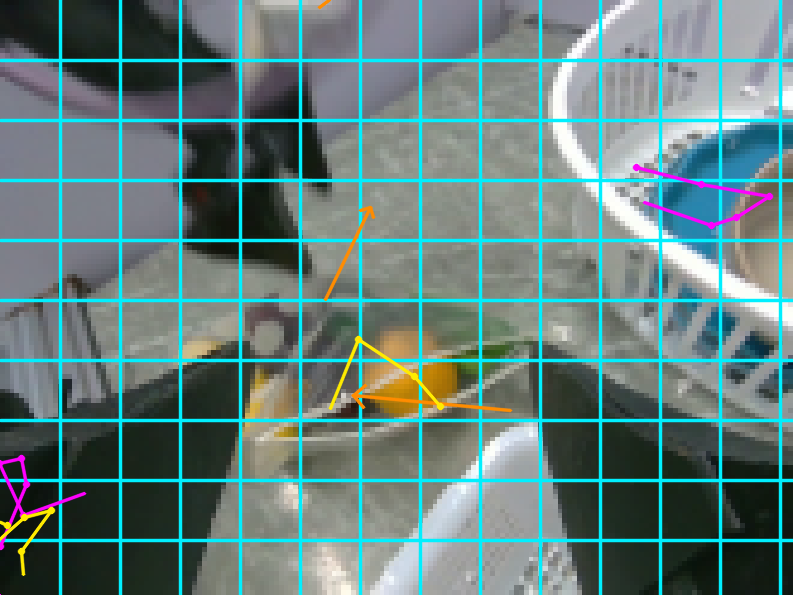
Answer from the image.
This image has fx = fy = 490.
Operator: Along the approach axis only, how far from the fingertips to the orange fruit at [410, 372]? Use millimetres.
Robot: ~97mm
